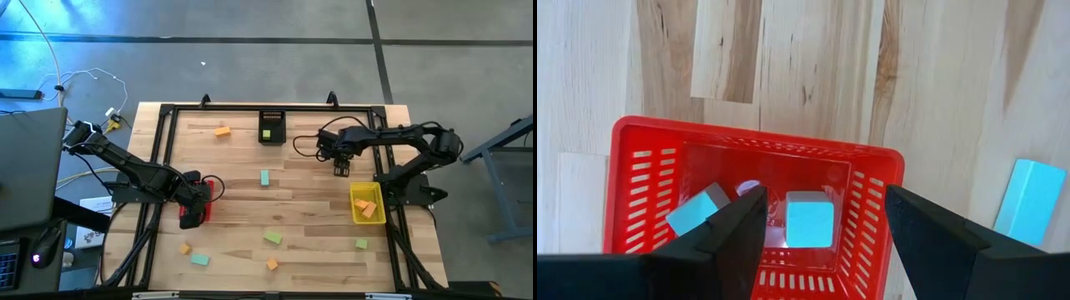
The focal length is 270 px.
The mint-teal cube near (809,224) — how far ahead of the fingertips along the approach axis?
Around 47 millimetres forward.
Would the red bin near (631,158) remain out ahead of the end effector after it moves 52 millimetres forward? True or false?
False.
With a tolerance of 30 millimetres, is the gripper pointed at the mint-teal cube near (809,224)? True or false?
False.
